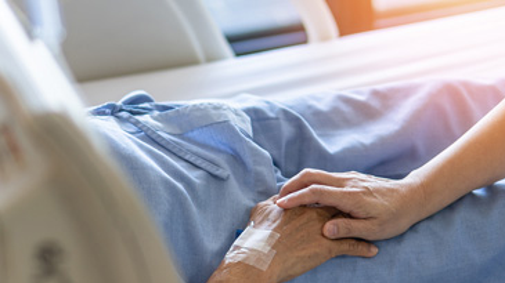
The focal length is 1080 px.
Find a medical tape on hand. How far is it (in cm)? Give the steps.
Location: (253, 247)
Edge pixels: (226, 258), (278, 236)
Size in the image = √((278 − 226)² + (258 − 236)²) = 56 px
Actual size ≈ 6.0 cm
Depth = focal length × actual size / size in the image = 1080 × 6.0 / 56 = 115.7 cm
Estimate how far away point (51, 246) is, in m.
0.714
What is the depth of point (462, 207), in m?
1.204
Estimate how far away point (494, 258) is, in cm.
118.2
